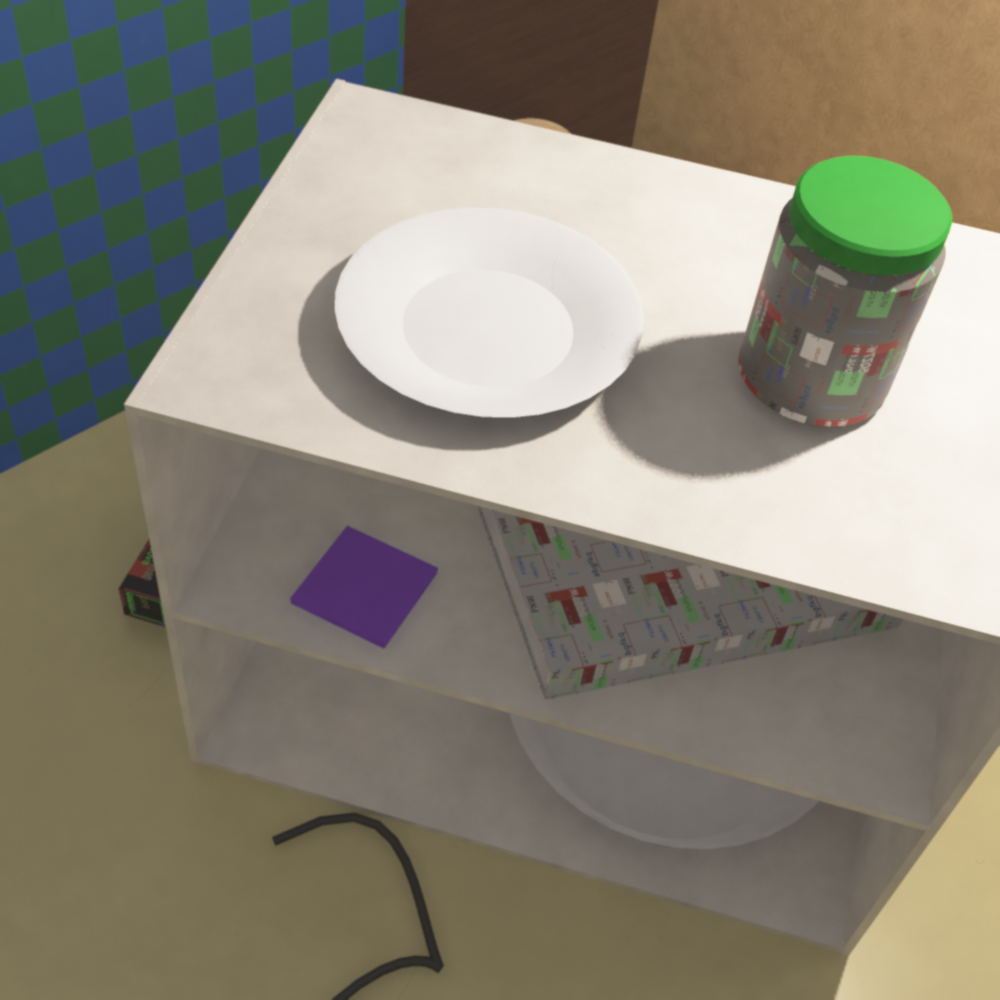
Depth to the jar at 843,289, please. (in centimeters) Round it.
62
Camera-to-tile at 364,586 range in centimeters? Round it.
81
Are the camera and the plate at 489,312 less than 30 cm apart? Answer yes or no.
No.
What distance is the spot at pixel 544,575 from the camera at in centimeters? Round it.
80
